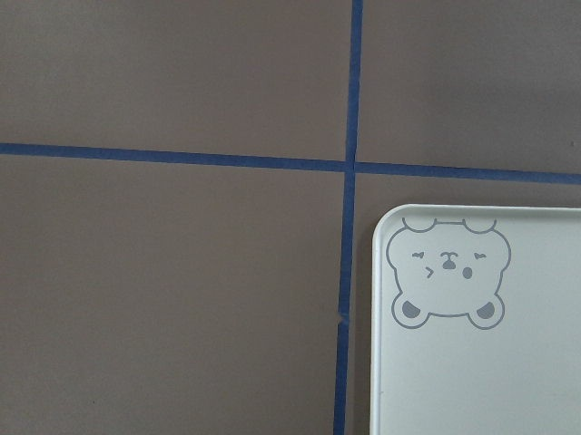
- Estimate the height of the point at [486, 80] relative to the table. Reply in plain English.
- It's 0.0 cm up.
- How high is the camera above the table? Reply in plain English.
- It's 37.7 cm up.
